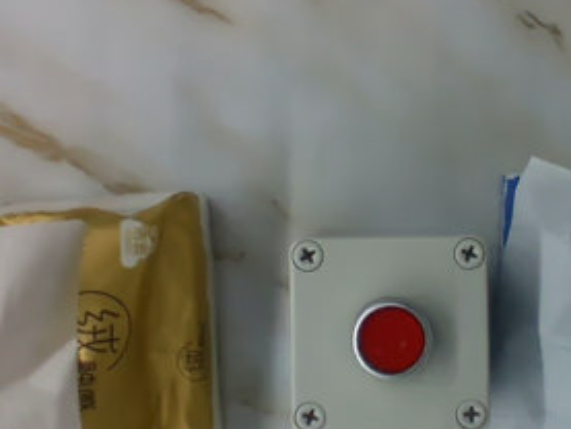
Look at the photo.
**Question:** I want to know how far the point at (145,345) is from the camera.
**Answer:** Somewhere near 378 mm.

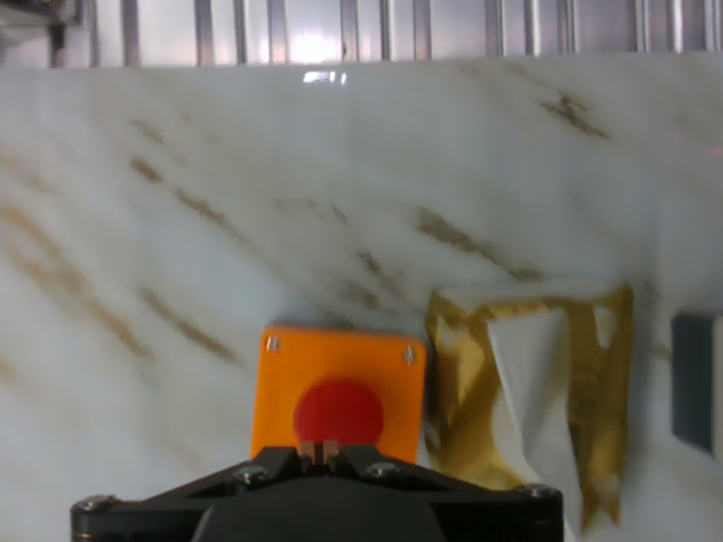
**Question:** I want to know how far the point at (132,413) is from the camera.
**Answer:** Somewhere near 377 mm.

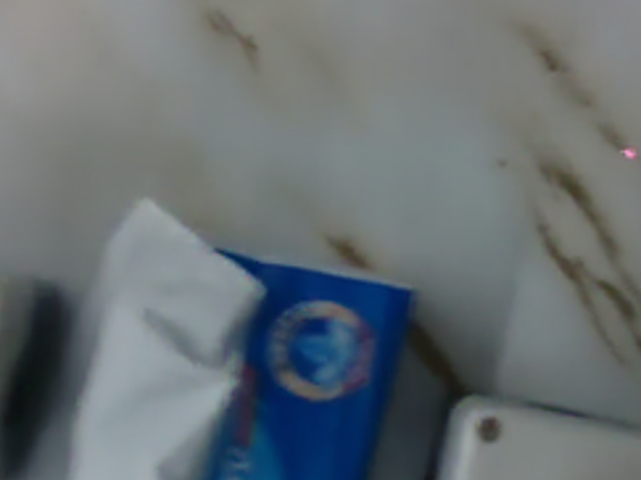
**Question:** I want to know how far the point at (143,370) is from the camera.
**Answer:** Somewhere near 345 mm.

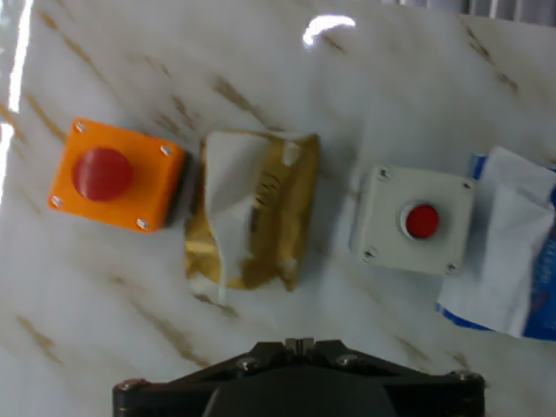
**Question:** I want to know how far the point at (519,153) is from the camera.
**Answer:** Somewhere near 446 mm.

